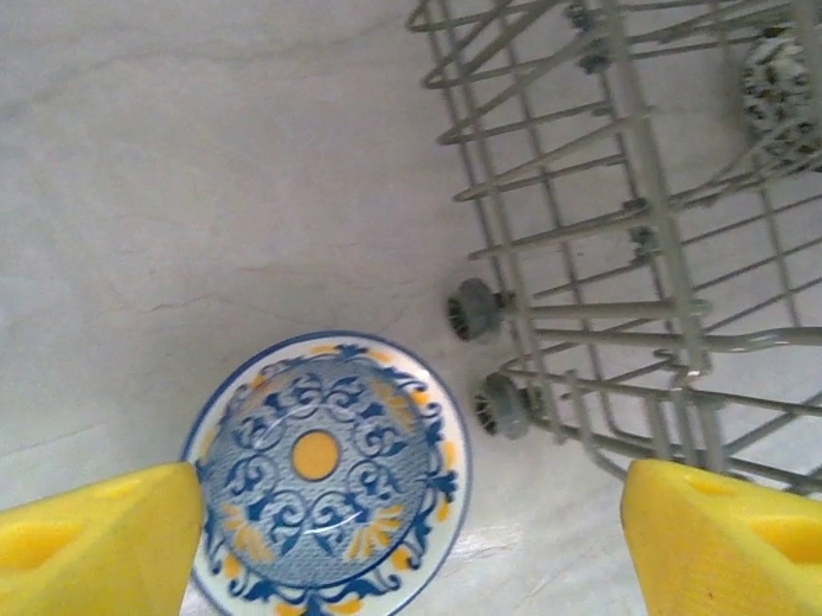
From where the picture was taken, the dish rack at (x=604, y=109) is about 34.8 cm away.
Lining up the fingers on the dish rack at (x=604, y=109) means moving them 12.7 cm right and 2.0 cm up.
